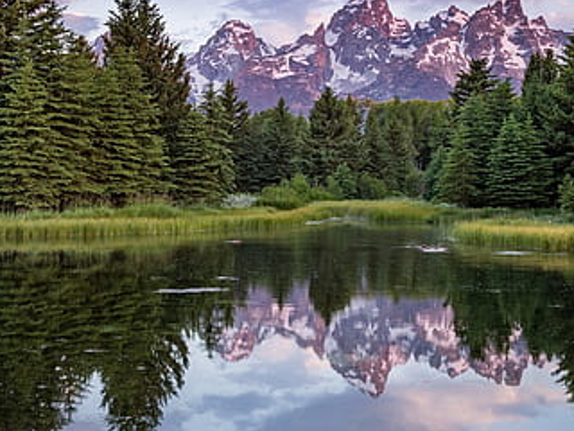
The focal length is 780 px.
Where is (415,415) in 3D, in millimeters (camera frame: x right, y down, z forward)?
(1303, 2028, 7929)

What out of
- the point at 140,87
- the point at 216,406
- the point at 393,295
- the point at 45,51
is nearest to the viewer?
the point at 216,406

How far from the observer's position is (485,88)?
6448 cm

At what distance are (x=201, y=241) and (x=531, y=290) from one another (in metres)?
16.8

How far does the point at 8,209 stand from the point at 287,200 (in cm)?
2413

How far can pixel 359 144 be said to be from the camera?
79036mm

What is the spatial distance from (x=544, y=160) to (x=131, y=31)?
25.6 metres

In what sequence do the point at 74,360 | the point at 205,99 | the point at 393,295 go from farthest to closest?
the point at 205,99 → the point at 393,295 → the point at 74,360

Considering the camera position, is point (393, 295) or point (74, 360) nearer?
point (74, 360)

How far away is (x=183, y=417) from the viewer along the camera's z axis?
7.61 m

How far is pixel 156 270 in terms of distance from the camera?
65.3 feet

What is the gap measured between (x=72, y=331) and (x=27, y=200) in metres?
23.0

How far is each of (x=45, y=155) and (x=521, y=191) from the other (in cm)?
2458

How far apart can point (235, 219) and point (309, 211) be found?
583 inches

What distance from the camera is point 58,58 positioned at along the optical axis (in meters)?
35.9

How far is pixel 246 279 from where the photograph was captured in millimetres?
18871

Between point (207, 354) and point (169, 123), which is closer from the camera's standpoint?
point (207, 354)

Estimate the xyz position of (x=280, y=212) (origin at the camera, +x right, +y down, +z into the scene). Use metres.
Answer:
(-0.36, -0.17, 46.40)

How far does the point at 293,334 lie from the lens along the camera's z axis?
1253cm

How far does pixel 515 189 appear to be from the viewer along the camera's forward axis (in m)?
42.5

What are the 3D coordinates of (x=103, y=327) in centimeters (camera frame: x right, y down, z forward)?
(-275, 168, 1180)

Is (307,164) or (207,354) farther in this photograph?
(307,164)

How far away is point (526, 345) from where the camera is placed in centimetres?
1127
